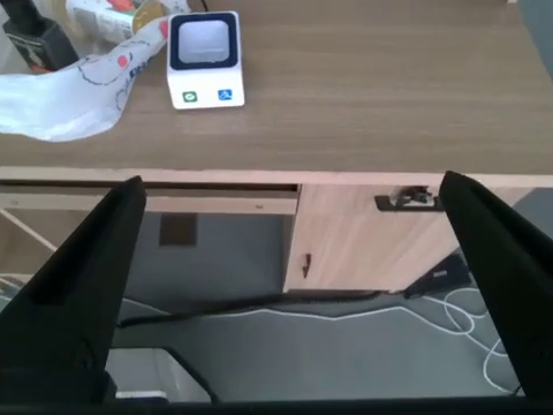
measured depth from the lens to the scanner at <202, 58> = 0.457 m
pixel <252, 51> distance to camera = 0.551 m
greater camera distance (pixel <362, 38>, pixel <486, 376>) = pixel <486, 376>
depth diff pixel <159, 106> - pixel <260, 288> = -0.621 m
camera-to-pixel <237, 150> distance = 0.462 m
